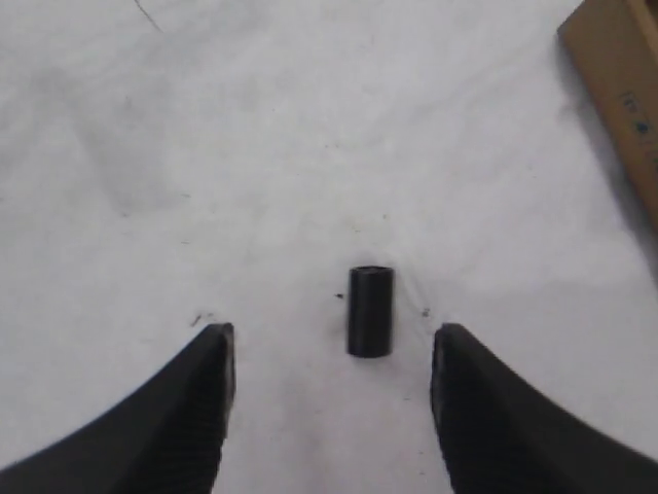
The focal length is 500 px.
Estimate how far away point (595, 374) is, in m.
0.20
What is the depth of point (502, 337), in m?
0.20
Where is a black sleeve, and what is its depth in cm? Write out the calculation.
Location: (370, 310)
Edge pixels: (368, 358), (371, 266)
Apparent span = sqrt((371 - 368)**2 + (358 - 266)**2) = 92 px
Actual span ~ 3.6 cm
Depth = focal length * actual span / apparent span = 500 * 3.6 / 92 = 19.6 cm
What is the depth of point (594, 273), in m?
0.20
